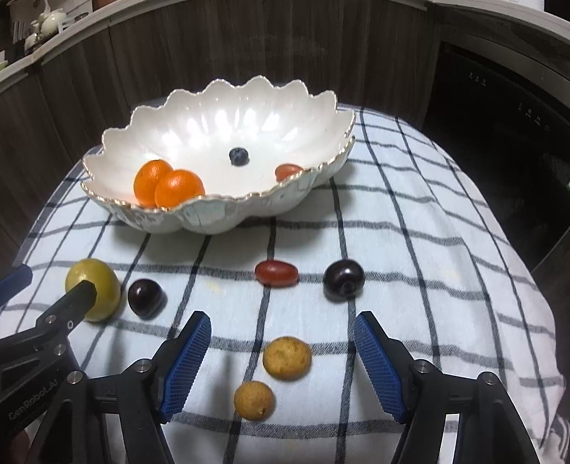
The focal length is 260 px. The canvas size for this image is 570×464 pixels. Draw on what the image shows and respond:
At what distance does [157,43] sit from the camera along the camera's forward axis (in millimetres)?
524

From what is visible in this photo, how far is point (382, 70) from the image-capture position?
623 millimetres

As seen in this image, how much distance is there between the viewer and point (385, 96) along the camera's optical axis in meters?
0.692

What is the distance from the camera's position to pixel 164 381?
2.64 inches

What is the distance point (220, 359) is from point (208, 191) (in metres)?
0.160

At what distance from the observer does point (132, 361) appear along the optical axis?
0.135 m

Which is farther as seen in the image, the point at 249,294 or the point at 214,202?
the point at 249,294

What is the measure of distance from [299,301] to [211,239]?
9.2 cm

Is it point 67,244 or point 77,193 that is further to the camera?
point 77,193

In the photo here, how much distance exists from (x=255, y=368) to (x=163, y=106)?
340 mm

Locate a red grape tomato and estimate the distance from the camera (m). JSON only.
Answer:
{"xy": [276, 272], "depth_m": 0.173}

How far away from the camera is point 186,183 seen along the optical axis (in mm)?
195

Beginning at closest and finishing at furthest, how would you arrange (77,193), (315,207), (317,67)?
(315,207) → (77,193) → (317,67)

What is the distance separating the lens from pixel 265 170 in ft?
0.866

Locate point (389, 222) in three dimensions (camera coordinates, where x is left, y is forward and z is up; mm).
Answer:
(-94, 216, 9)

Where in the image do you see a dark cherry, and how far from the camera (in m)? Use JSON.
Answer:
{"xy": [146, 297], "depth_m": 0.152}

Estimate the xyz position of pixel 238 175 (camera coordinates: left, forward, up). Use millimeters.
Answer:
(48, 258, 59)

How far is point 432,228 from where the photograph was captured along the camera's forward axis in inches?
8.17

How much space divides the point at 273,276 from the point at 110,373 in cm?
13.9
